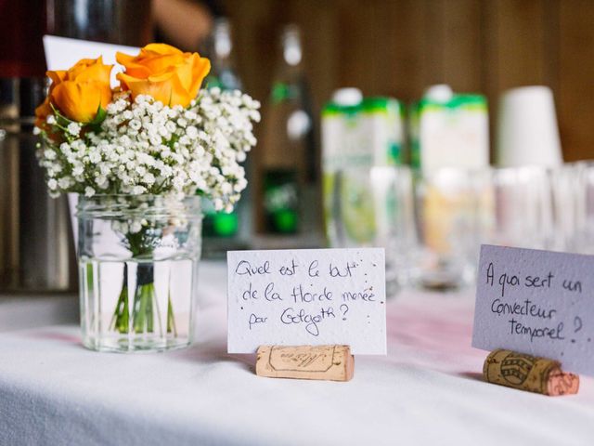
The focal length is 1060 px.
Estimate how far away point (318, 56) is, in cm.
146.1
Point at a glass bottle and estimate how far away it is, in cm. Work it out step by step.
Pixel: (241, 216)
Opposite edges: (223, 18), (226, 248)
Span in pixels = √((226 − 223)² + (248 − 18)²) = 230 px
Real span ≈ 23.8 cm
Distance from the camera = focal length × real span / span in pixels = 1060 × 23.8 / 230 = 109.7 cm
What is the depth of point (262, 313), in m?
0.627
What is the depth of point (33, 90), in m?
0.759
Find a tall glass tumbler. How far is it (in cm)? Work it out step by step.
Pixel: (452, 225)
Opposite edges: (442, 289), (460, 169)
Span in pixels = √((460 − 442)² + (289 − 169)²) = 121 px
Real span ≈ 11.3 cm
Distance from the camera = focal length × real span / span in pixels = 1060 × 11.3 / 121 = 99.0 cm
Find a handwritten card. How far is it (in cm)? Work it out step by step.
Pixel: (307, 298)
Opposite edges: (229, 298), (385, 296)
Span in pixels = √((385 − 229)² + (298 − 296)²) = 156 px
Real span ≈ 9.2 cm
Distance from the camera = focal length × real span / span in pixels = 1060 × 9.2 / 156 = 62.5 cm
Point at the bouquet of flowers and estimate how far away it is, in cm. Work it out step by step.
Pixel: (144, 144)
Opposite edges: (138, 328), (147, 46)
Span in pixels = √((147 − 138)² + (328 − 46)²) = 282 px
Real span ≈ 17.0 cm
Distance from the camera = focal length × real span / span in pixels = 1060 × 17.0 / 282 = 63.9 cm
